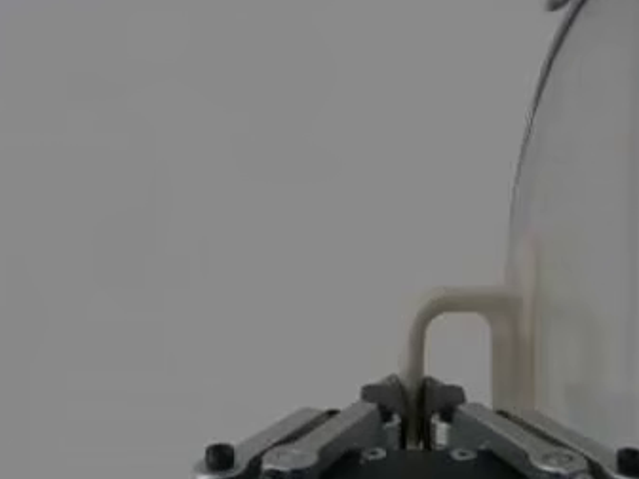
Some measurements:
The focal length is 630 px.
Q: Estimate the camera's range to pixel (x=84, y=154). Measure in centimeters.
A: The camera is 56.1 cm from pixel (x=84, y=154).
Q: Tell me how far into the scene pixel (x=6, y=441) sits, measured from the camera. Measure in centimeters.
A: Roughly 58.9 cm.
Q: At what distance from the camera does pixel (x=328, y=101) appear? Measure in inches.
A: The camera is 21.3 in from pixel (x=328, y=101).
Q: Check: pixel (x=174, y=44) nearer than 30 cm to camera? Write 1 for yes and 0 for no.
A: 0
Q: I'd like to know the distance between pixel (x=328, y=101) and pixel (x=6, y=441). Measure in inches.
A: Best guess: 16.6 in.
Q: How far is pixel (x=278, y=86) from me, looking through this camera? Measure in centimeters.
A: Depth: 54.2 cm.
